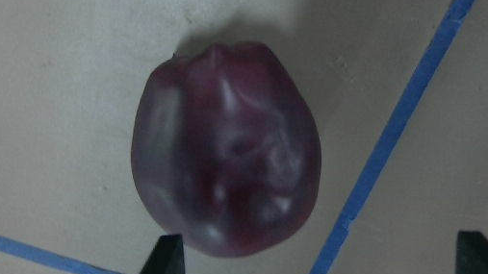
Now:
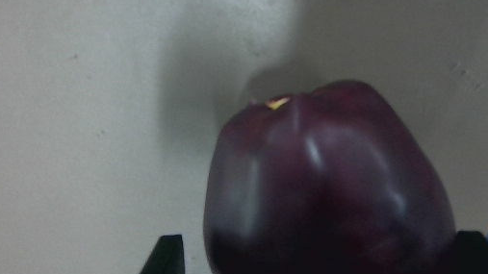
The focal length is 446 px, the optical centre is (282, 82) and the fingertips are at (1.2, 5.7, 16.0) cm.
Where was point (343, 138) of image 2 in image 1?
[246, 78]
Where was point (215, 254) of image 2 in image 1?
[138, 163]
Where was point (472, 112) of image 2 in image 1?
[346, 97]
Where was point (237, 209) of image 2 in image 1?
[159, 127]
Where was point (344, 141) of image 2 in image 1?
[247, 80]
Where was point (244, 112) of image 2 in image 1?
[173, 58]
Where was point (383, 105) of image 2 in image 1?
[278, 62]
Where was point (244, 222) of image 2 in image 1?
[164, 137]
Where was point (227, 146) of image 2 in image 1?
[156, 82]
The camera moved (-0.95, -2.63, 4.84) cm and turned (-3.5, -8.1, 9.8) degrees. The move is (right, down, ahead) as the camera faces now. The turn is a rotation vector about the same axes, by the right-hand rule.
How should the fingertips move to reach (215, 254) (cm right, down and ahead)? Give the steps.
Same point in image 1: (138, 163)
Lens distortion: small
With the camera's turn undone = (138, 163) rotated by (3.5, 8.1, -9.8) degrees = (219, 150)
Parallax in y = 150 − 254 = -104 px
Pixels from centre = 150 − 82 = 68 px
Depth = (focal length × move down − pixels from centre × move ahead) / parallax = (446 × (-2.63) − 68 × 4.84) / (-104) = (-1172.98 − 329.12) / (-104) = -1502.1 / (-104) = 14.4 cm
Right of the camera = (x − centre x) × depth / focal length = (215 − 282) × 14.4 / 446 = -2.2 cm
Down from the camera = (y − centre y) × depth / focal length = (254 − 82) × 14.4 / 446 = 5.6 cm
From the fingertips = (right, down, depth) − fingertips = (-2.2, 5.6, 14.4) − (1.2, 5.7, 16.0) = (-3.4, -0.1, -1.6) cm
Between the fingers? maybe
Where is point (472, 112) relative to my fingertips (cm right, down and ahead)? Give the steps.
Same point in image 1: (346, 97)
Lens distortion: small
With the camera's turn undone = (346, 97) rotated by (3.5, 8.1, -9.8) degrees = (411, 53)
Parallax in x = 411 − 472 = -61 px
Pixels from centre = 411 − 282 = 129 px
Depth = (focal length × move right − pixels from centre × move ahead) / parallax = (446 × (-0.95) − 129 × 4.84) / (-61) = (-423.7 − 624.36) / (-61) = -1048.06 / (-61) = 17.2 cm
Right of the camera = (x − centre x) × depth / focal length = (472 − 282) × 17.2 / 446 = 7.3 cm
Down from the camera = (y − centre y) × depth / focal length = (112 − 82) × 17.2 / 446 = 1.2 cm
From the fingertips = (right, down, depth) − fingertips = (7.3, 1.2, 17.2) − (1.2, 5.7, 16.0) = (6.1, -4.5, 1.2) cm
Between the fingers? no
